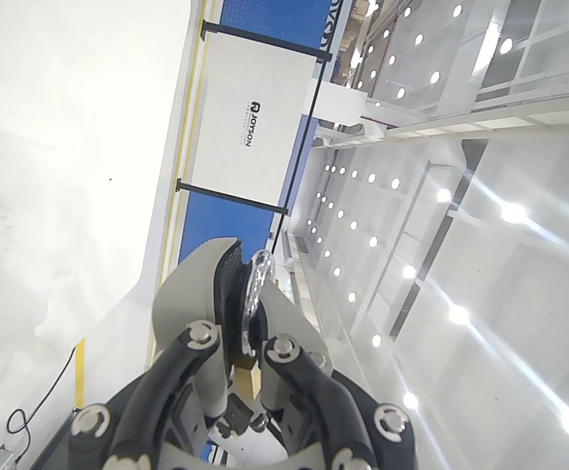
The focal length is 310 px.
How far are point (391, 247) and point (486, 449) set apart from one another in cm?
548.3

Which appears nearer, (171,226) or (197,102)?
(197,102)

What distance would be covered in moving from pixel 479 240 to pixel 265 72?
23.450ft

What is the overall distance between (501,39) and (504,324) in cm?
606.8

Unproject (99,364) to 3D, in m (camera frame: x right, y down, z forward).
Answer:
(-1.589, 1.104, 2.342)

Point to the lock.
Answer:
[248, 381]

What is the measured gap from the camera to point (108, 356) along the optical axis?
8.230 feet

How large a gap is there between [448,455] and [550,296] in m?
4.299

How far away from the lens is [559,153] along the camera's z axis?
6.348m

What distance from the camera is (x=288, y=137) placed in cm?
334.5

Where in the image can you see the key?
(258,283)

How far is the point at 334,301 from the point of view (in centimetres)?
1081.9

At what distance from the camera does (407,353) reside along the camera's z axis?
8.555 m

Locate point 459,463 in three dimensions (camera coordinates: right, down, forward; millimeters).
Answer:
(4167, 5328, 6777)

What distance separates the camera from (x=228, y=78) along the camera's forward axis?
3.152 metres

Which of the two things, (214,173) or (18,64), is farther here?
(214,173)

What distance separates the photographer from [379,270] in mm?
9629

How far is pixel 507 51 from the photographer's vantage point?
6.791 meters
